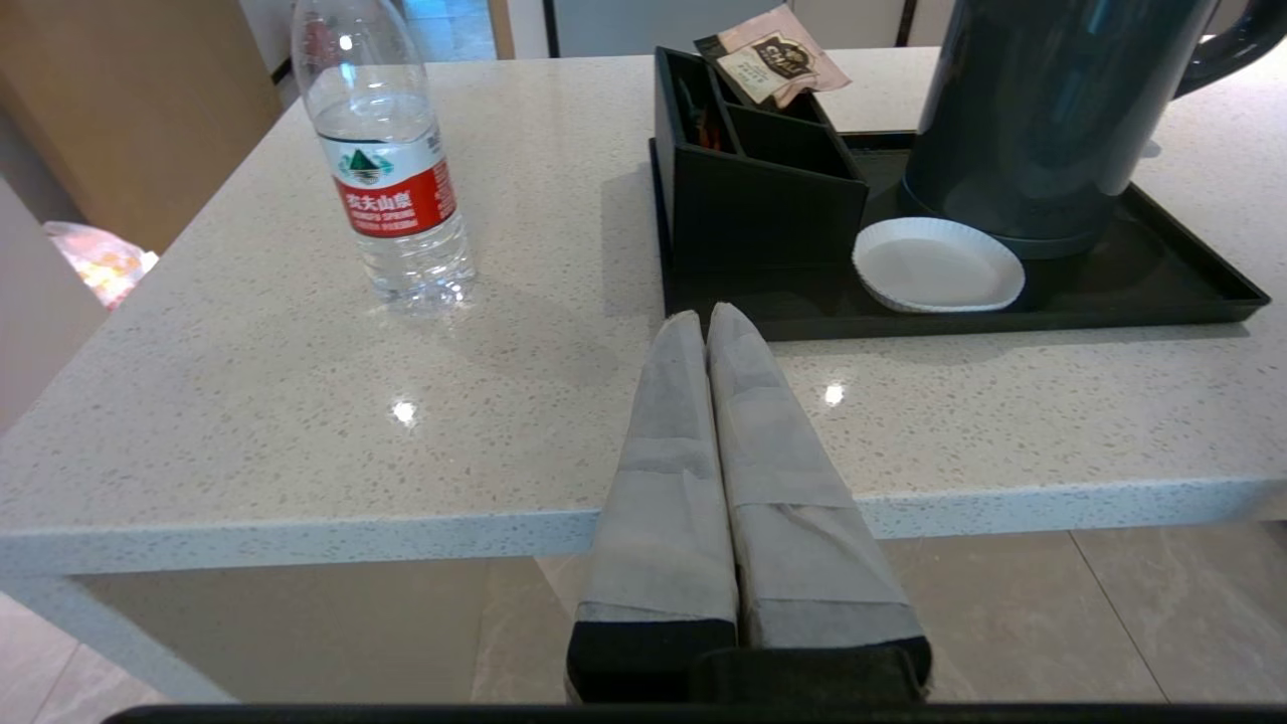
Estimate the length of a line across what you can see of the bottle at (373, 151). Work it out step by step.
Physical span ≈ 5.9 cm
Opposite edges: (329, 165), (438, 131)
Span in the image = √((438 - 329)² + (165 - 131)²) = 114 px
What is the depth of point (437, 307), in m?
0.417
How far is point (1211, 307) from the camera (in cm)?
38.1
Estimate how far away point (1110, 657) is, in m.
1.085
